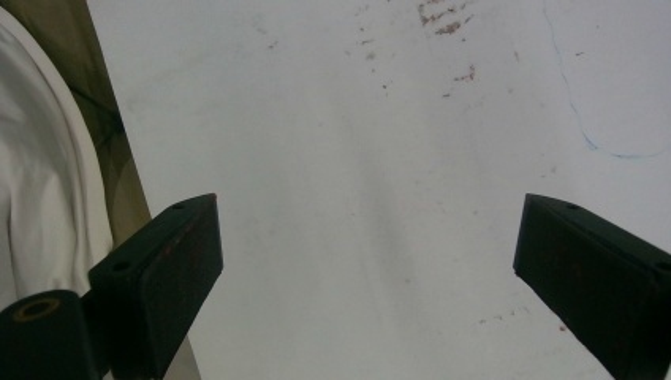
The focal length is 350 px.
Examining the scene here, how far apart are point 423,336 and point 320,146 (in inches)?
5.85

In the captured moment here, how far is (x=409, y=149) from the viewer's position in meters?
0.23

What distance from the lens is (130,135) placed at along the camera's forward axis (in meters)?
0.25

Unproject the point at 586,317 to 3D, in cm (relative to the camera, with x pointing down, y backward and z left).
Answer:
(2.8, -7.4, -5.5)

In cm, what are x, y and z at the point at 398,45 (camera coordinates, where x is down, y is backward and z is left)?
(-9.7, -23.2, -4.3)

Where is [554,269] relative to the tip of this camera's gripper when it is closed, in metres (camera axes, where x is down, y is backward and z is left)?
(0.013, 0.029, -0.045)

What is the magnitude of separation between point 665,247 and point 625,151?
6.7 cm

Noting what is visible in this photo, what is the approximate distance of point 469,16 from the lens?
227 millimetres

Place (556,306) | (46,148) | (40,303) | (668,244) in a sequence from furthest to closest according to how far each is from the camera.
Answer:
(46,148) → (668,244) → (556,306) → (40,303)

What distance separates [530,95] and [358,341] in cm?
20.3

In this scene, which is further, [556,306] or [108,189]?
[108,189]

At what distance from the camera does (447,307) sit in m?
0.23

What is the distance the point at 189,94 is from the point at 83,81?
0.20 m

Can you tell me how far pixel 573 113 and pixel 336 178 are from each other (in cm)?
16.1

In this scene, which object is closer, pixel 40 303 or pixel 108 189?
pixel 40 303

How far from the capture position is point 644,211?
8.69 inches

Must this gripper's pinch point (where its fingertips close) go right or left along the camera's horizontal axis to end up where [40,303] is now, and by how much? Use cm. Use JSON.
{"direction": "left", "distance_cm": 6.0}

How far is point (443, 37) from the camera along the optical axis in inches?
9.01

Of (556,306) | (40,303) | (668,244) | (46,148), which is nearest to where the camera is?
(40,303)

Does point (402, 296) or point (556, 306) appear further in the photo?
point (402, 296)

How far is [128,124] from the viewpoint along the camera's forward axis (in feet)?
0.82

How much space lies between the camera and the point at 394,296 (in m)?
0.24

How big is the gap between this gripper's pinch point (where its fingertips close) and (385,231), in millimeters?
129

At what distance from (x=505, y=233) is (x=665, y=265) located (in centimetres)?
17.6

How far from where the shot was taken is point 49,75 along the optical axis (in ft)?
1.06

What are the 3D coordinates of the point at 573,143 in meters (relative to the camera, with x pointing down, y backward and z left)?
(-0.030, -0.224, -0.156)

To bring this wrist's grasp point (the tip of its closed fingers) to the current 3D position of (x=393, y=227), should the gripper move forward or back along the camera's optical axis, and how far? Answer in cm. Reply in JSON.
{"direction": "forward", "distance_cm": 12.3}
